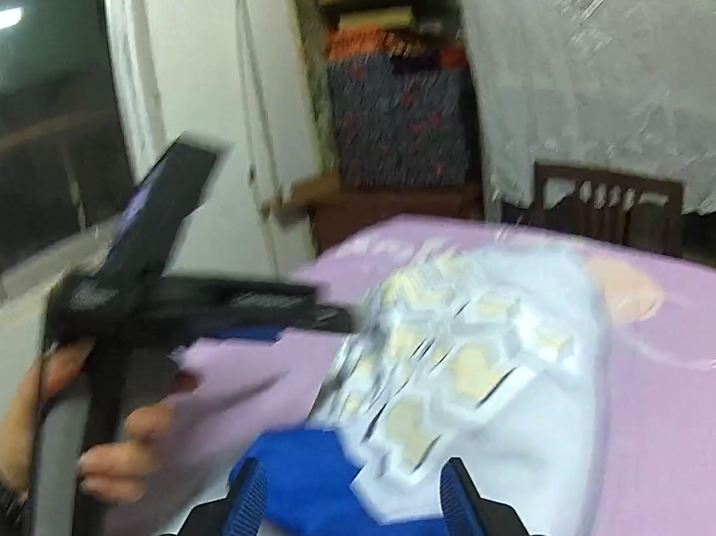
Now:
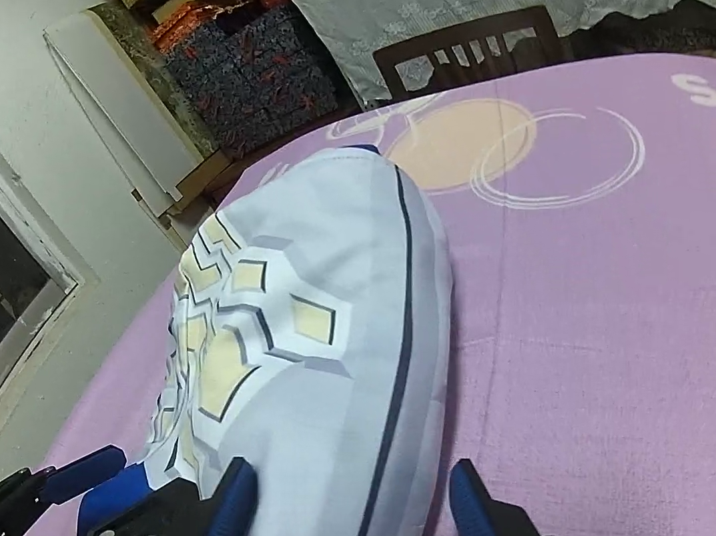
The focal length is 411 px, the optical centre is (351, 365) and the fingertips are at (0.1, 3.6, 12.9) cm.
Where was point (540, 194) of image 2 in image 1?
[658, 349]
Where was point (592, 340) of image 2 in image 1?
[667, 467]
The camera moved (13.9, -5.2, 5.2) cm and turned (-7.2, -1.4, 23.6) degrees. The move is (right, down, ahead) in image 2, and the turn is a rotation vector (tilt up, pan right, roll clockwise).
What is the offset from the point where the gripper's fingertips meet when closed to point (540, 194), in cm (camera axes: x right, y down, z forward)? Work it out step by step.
In image 1: (658, 349)
Lens distortion: too large to triangulate
Depth ≈ 24.6 cm
Right of the camera ≈ 13.1 cm
Down from the camera ≈ -11.9 cm
From the fingertips = (right, down, depth) - fingertips = (13.1, -11.9, 24.6) - (0.1, 3.6, 12.9) = (13.0, -15.5, 11.7) cm
Would closing now pinch that exact spot? no
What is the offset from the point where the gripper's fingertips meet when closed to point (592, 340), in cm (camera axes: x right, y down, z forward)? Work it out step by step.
In image 1: (667, 467)
Lens distortion: too large to triangulate
Depth ≈ 15.7 cm
Right of the camera ≈ 10.5 cm
Down from the camera ≈ -1.1 cm
From the fingertips = (right, down, depth) - fingertips = (10.5, -1.1, 15.7) - (0.1, 3.6, 12.9) = (10.4, -4.7, 2.8) cm
Would closing now pinch that exact spot? no
